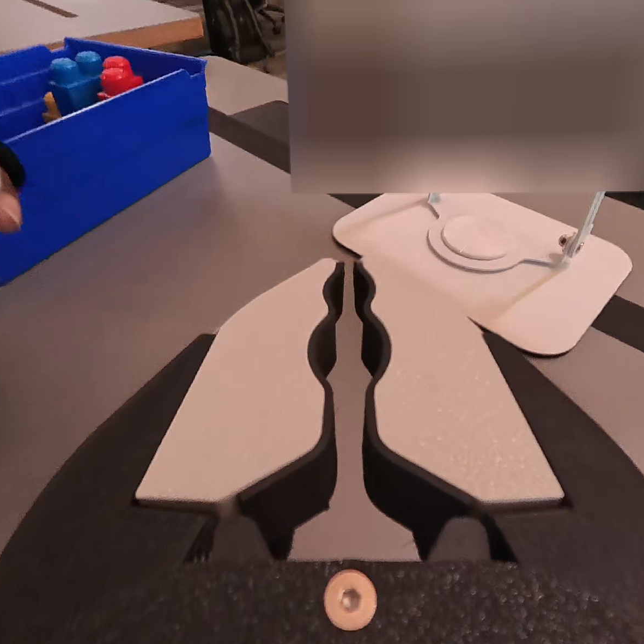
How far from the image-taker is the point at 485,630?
0.159ft

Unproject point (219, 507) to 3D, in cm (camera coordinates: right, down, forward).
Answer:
(-1.4, 2.6, 6.6)

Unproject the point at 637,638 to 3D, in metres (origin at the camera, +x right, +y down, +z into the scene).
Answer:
(0.034, 0.034, 0.047)

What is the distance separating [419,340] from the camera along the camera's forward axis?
0.305ft

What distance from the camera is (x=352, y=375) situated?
293 millimetres

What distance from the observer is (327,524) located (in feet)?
0.757

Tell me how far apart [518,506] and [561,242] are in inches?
13.40

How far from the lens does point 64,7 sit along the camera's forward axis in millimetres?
829

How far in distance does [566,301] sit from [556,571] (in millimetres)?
314

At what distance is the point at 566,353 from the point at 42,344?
0.366 m

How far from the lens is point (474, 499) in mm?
64

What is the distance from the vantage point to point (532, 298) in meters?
0.327

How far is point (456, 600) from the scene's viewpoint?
51mm

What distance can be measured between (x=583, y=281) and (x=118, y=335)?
0.358m

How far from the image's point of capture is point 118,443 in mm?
76

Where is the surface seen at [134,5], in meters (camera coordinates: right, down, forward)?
(-0.357, -0.616, 0.833)

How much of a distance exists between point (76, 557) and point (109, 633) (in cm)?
1.4
